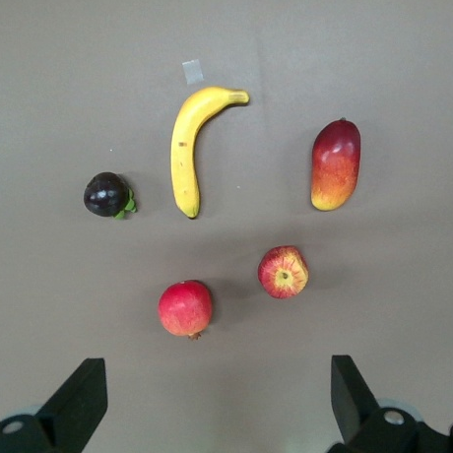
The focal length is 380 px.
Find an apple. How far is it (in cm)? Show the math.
Pixel: (283, 270)
Endpoints: (271, 249), (294, 294)
Size in the image = sqrt((294 - 271)^2 + (294 - 249)^2) = 51 px
Physical size: about 6.8 cm
Distance from the camera = focal length * physical size / size in the image = 380 * 6.8 / 51 = 50.7 cm
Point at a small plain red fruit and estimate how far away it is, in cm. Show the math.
Pixel: (186, 300)
Endpoints: (178, 335), (192, 281)
Size in the image = sqrt((192 - 178)^2 + (335 - 281)^2) = 56 px
Physical size: about 7.7 cm
Distance from the camera = focal length * physical size / size in the image = 380 * 7.7 / 56 = 52.2 cm
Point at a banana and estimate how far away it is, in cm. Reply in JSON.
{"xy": [206, 102], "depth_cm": 50.6}
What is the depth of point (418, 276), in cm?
56.7
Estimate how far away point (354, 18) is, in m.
0.504
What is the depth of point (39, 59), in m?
0.535
